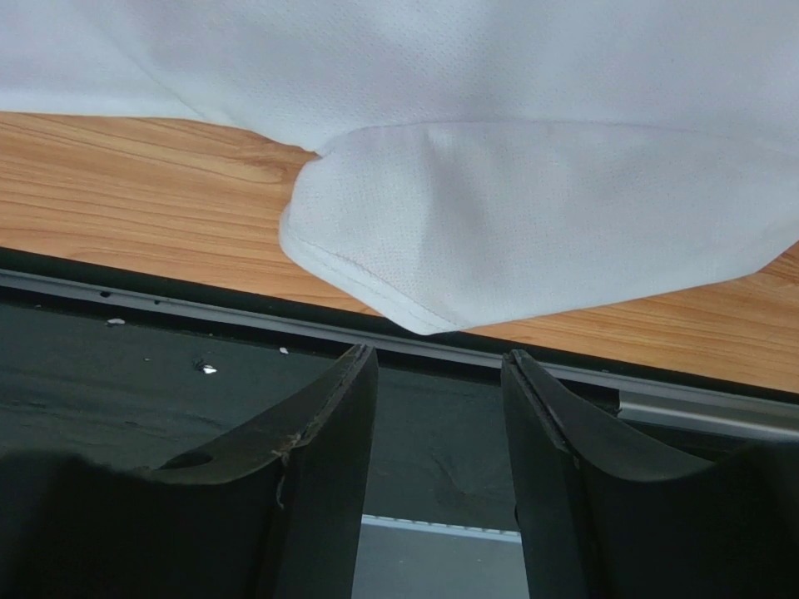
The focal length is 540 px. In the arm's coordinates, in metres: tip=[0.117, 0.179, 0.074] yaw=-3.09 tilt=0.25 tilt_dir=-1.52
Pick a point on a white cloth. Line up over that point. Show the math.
White cloth: pixel (588, 150)
Going straight down, the gripper lands at: (438, 269)
Offset right in the image: about 0.051 m
Offset up in the image: about 0.033 m
Image right, in the arm's axes = (cos(yaw), sin(yaw)) = (cos(-3.09), sin(-3.09)) = (-0.999, -0.052)
Image up, in the arm's axes = (-sin(yaw), cos(yaw)) = (0.052, -0.999)
Move = offset right * image right + offset up * image up = 0.051 * (-0.999, -0.052) + 0.033 * (0.052, -0.999) = (-0.049, -0.036) m
Target = tip + move = (0.117, 0.179) + (-0.049, -0.036) = (0.068, 0.143) m
Distance to move = sqrt((-0.049)^2 + (-0.036)^2) = 0.061 m
Lined up before the move (within 0.02 m)? 0.061 >= 0.02, so no
